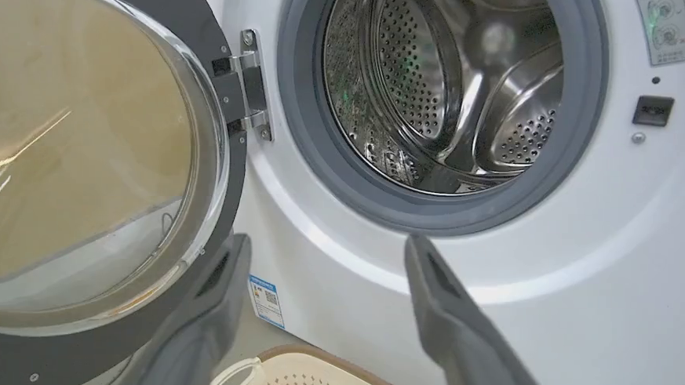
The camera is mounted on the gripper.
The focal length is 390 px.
Q1. The machine at (605, 259) — depth?
A) 56.1 centimetres B) 90.5 centimetres C) 34.7 centimetres D) 146.2 centimetres
A1. C)

Q2. Okay, the spot at pixel (563, 122) versus the spot at pixel (238, 99): which one's closer to the camera?
A) the spot at pixel (563, 122) B) the spot at pixel (238, 99)
A2. A)

Q3. What's the distance to the spot at pixel (383, 245) from the camera position?
A) 89.8 centimetres B) 50.2 centimetres
A3. B)

Q4. Compared with the spot at pixel (289, 318), is the spot at pixel (263, 118) farther from the camera?
A) No B) Yes
A4. A)

